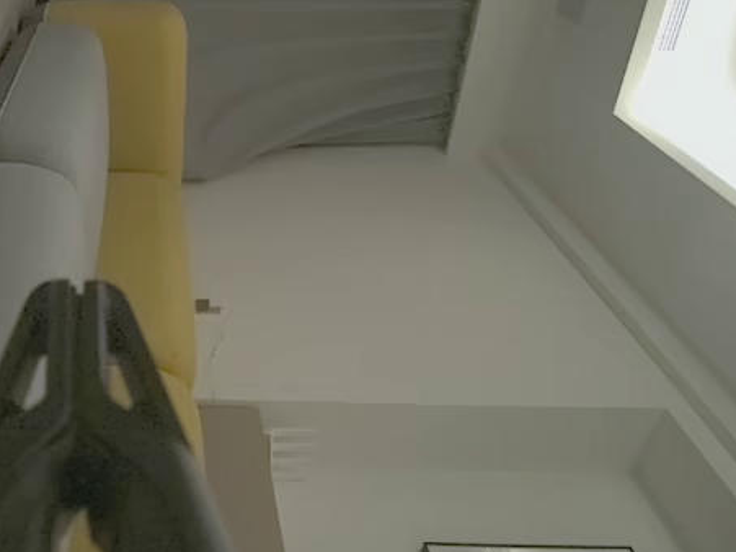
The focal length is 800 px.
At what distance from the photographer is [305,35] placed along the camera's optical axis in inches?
152.08

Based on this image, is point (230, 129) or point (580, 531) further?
point (230, 129)

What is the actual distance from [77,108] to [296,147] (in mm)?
2243

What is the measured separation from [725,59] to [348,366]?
1.97 m

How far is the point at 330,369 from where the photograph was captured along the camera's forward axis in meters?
2.86

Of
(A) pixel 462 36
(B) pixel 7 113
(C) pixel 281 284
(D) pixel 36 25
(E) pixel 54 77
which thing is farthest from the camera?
(A) pixel 462 36

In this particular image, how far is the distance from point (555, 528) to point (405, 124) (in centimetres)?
218.6

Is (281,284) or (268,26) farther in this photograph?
(268,26)

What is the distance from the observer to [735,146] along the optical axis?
3.42m

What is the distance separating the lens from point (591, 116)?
4.00 m

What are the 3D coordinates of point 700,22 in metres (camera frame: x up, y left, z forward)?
(1.005, -1.255, 3.569)

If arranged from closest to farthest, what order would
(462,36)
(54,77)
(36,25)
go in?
(54,77) < (36,25) < (462,36)

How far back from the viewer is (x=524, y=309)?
340.8cm

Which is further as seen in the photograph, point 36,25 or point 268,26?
point 268,26

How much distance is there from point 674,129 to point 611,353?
95.4 centimetres

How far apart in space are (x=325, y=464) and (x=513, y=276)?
1.21 m

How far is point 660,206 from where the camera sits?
3.62 m

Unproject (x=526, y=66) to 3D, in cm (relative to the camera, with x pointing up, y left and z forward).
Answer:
(107.4, -76.8, 441.3)

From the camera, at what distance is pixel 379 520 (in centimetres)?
274.4

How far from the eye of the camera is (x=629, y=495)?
3.12 m

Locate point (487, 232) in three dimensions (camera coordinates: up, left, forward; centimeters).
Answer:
(20.3, -49.6, 388.9)

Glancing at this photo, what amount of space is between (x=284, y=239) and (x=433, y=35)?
1385 mm

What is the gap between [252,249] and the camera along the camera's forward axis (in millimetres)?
3398
